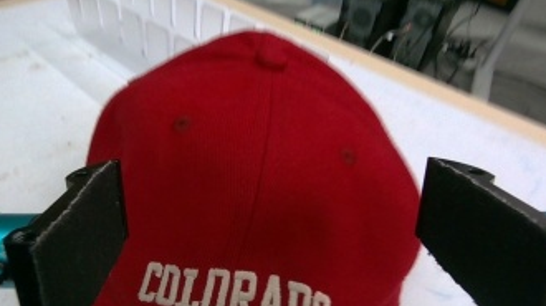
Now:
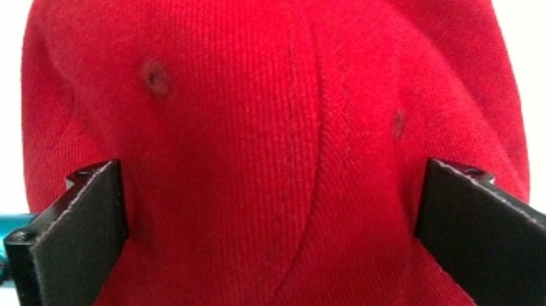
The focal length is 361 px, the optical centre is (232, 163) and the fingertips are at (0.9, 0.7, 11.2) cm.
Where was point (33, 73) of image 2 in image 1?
[103, 127]
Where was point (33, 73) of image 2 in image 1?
[103, 127]
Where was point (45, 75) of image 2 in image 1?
[110, 127]
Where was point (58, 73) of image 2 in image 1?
[118, 125]
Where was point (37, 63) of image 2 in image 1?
[107, 121]
